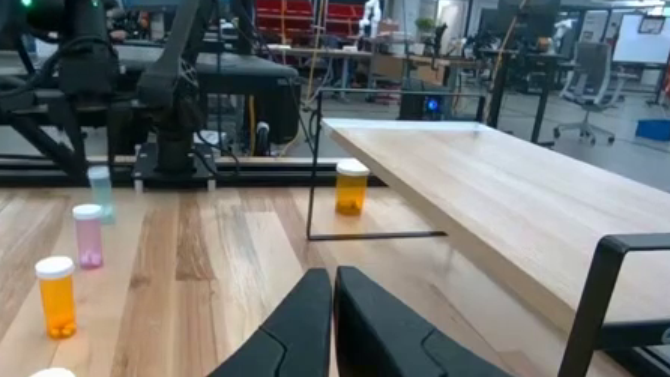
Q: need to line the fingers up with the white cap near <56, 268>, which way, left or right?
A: Easy: left.
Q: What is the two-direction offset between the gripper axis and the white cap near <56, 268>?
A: Aligning the claw with the white cap near <56, 268> in the gripper frame takes 186 mm to the left and 117 mm down.
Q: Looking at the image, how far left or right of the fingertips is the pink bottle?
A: 203 mm to the left to line up with the pink bottle.
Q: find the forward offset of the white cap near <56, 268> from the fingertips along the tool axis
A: About 230 mm along the axis.
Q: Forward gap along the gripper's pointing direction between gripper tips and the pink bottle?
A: 342 mm forward.
